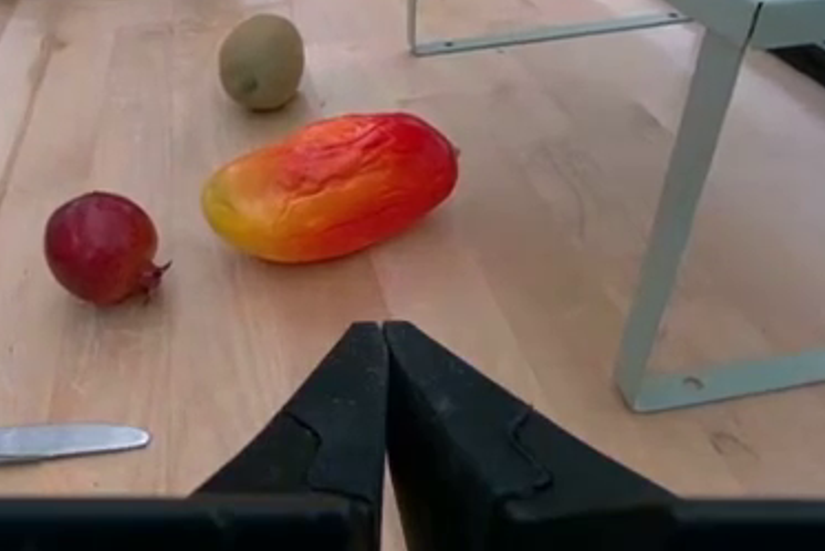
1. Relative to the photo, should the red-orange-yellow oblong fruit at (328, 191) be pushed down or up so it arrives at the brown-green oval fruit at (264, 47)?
up
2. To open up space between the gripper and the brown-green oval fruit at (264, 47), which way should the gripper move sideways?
right
